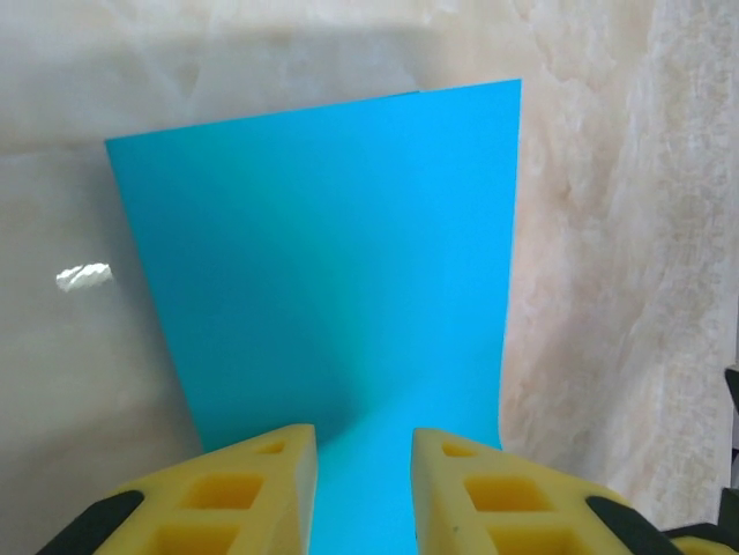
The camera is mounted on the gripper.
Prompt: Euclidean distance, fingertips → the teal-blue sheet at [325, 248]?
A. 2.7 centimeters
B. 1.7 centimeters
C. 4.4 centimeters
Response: C

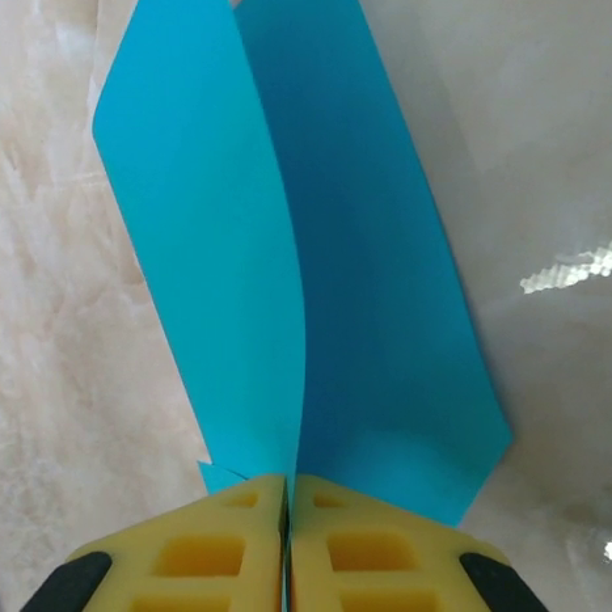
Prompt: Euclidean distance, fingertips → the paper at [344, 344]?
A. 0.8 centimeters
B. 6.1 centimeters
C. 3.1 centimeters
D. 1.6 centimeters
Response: C

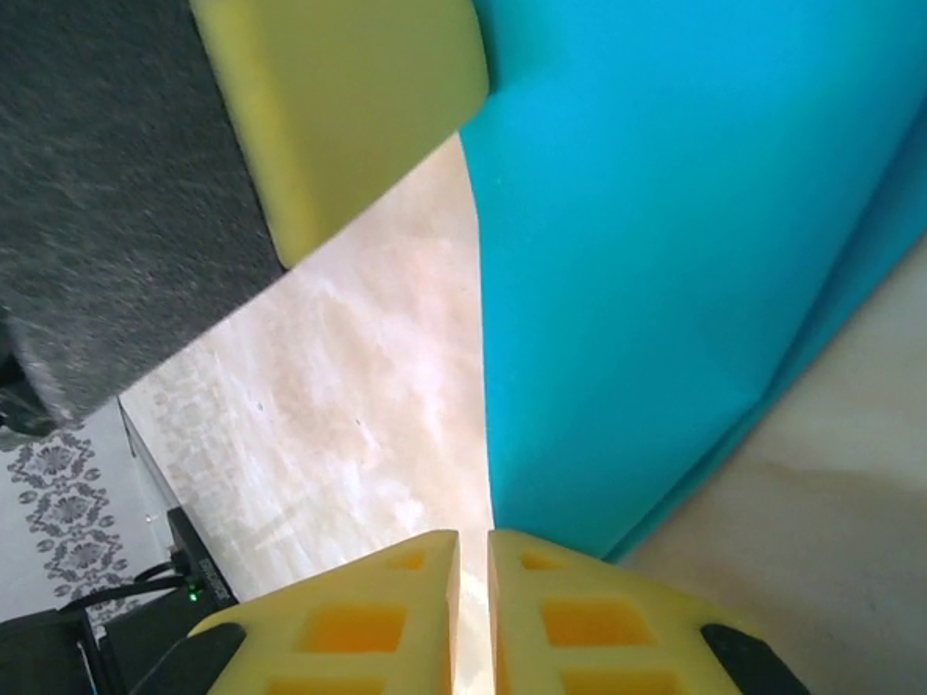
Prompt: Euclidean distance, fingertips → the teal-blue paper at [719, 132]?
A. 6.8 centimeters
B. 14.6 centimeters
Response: A

